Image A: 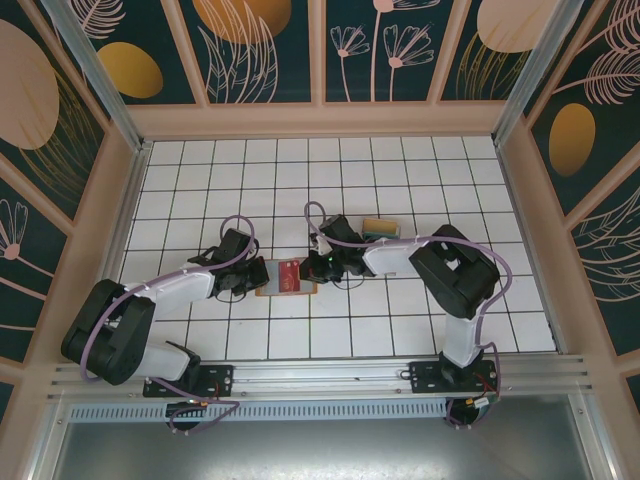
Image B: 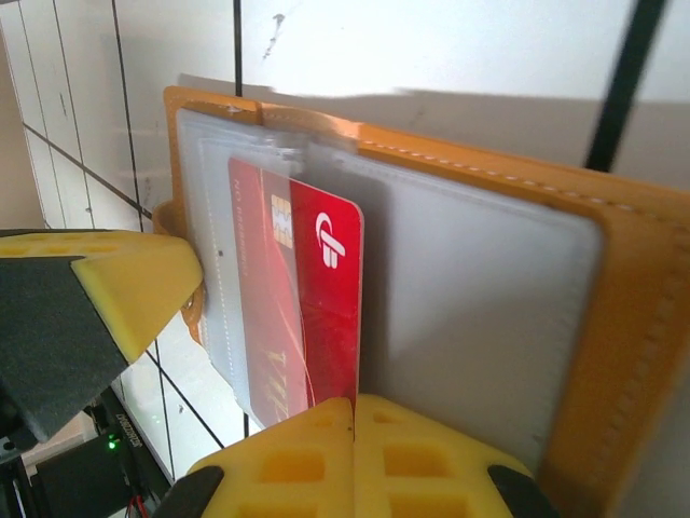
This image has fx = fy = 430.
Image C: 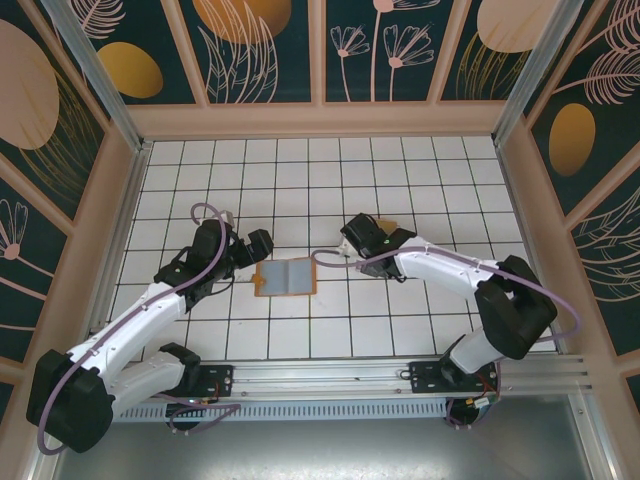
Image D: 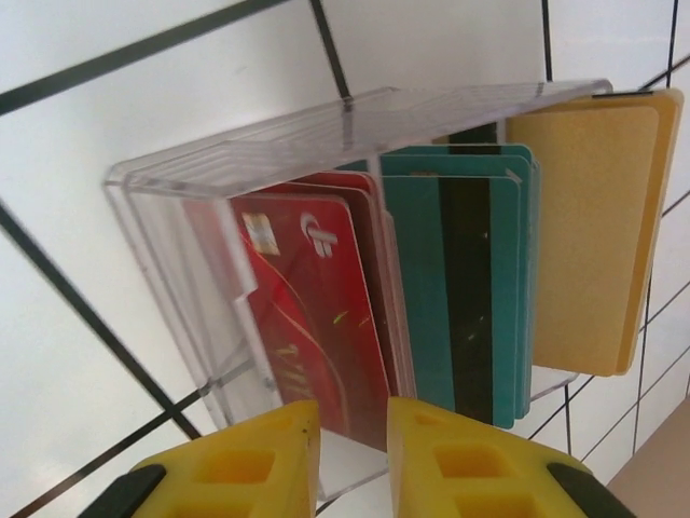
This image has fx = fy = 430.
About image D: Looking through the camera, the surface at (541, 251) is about twelve centimetres away.
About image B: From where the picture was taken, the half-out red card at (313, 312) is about ten centimetres away.
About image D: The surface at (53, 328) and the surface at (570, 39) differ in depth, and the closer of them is the surface at (53, 328).
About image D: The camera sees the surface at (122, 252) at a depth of twelve centimetres.
